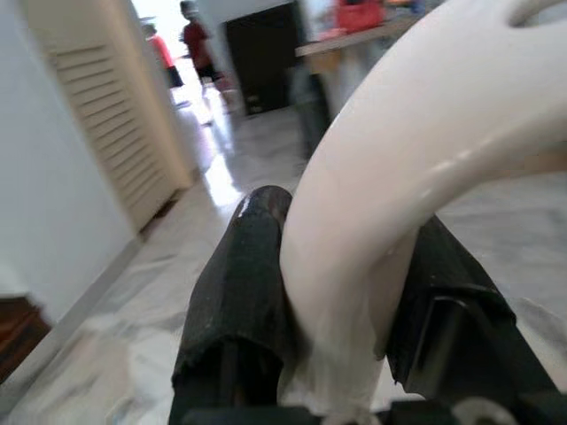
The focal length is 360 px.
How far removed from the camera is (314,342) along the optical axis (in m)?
0.063

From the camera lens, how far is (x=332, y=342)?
0.062 metres

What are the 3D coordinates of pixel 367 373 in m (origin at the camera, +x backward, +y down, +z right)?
(-0.072, 0.033, 0.017)

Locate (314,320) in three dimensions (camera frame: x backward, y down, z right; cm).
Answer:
(-6.0, 1.9, 0.5)

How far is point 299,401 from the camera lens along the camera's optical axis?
7.2 cm

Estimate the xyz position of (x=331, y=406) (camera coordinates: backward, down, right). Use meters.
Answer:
(-0.074, 0.041, 0.010)

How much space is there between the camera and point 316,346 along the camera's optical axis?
6.4 cm

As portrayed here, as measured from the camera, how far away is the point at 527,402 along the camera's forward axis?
70mm

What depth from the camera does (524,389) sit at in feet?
0.200

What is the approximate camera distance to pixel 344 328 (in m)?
0.060

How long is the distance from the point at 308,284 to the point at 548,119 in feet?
0.139

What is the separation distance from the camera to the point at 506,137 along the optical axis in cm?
5.2

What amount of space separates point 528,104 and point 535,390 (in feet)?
0.157

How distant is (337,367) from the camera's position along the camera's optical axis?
6.7 cm

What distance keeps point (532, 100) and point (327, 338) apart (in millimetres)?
48
